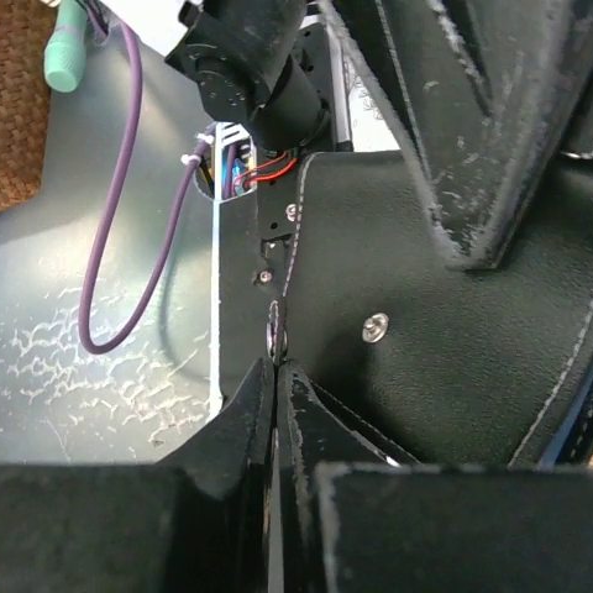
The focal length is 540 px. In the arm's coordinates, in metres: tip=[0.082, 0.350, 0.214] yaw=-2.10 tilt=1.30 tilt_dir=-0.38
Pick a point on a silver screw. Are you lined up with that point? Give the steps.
Silver screw: pixel (373, 330)
Spot straight below the gripper: (447, 446)
Gap right in the picture: about 0.028 m, after correcting for the viewing angle (in raw pixels, the point is left of the landing spot)
Gap up in the picture: about 0.008 m
Picture right, in the arm's axes = (cos(yaw), sin(yaw)) = (cos(-2.10), sin(-2.10)) = (-0.505, -0.863)
Picture up, in the arm's axes = (-sin(yaw), cos(yaw)) = (0.863, -0.505)
Move = gap right * picture right + gap up * picture up = 0.028 * (-0.505, -0.863) + 0.008 * (0.863, -0.505) = (-0.007, -0.028) m
Target = tip + move = (0.082, 0.350) + (-0.007, -0.028) = (0.075, 0.322) m
Length of the move = sqrt((-0.007)^2 + (-0.028)^2) = 0.029 m
Lined up (within 0.02 m)? 0.029 >= 0.02, so no
